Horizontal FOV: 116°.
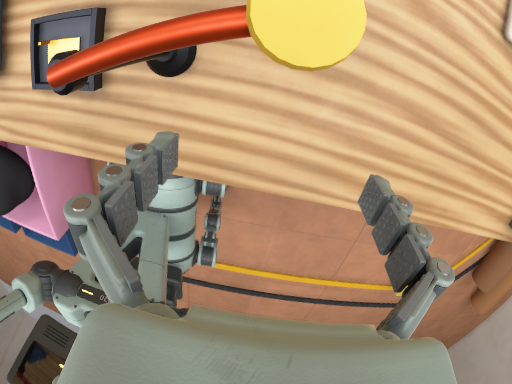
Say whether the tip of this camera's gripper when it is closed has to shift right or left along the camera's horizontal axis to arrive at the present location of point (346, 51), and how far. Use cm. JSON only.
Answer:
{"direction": "right", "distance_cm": 4.2}

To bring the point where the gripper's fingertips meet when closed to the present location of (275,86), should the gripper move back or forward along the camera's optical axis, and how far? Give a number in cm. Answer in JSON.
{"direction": "forward", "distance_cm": 30.0}

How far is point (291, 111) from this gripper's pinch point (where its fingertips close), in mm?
359

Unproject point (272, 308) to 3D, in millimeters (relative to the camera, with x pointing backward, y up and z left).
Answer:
(-2237, -1108, -157)

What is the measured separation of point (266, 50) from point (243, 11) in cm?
3.5

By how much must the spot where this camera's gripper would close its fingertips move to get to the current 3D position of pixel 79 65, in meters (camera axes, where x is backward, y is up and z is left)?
(-0.003, 0.088, 0.153)

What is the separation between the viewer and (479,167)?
49.0 centimetres

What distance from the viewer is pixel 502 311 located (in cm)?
232.7

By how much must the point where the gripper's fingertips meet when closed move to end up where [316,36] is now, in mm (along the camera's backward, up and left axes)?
(25, 75, -24)

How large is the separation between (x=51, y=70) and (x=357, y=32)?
0.793 feet

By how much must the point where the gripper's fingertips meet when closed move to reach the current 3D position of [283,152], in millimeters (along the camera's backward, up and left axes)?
(-374, 68, -46)

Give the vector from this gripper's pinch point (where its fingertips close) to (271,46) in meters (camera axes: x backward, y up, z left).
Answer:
(0.019, 0.070, 0.002)

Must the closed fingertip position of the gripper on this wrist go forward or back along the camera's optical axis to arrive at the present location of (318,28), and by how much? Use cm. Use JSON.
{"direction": "back", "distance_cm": 2.7}

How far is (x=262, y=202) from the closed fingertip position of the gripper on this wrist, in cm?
141.2

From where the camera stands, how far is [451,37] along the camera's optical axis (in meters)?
0.340

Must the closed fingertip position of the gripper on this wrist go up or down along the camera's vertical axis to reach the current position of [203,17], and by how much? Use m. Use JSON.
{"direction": "up", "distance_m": 0.101}

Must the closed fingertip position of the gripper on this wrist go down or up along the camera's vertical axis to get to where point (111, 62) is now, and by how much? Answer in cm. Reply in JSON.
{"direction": "up", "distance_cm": 8.6}

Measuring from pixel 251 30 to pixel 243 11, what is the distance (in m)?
0.020

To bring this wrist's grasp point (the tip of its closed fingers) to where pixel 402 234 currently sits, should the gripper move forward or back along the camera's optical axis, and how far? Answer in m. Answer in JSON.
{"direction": "back", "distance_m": 0.039}

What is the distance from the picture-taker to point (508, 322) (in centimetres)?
212.5
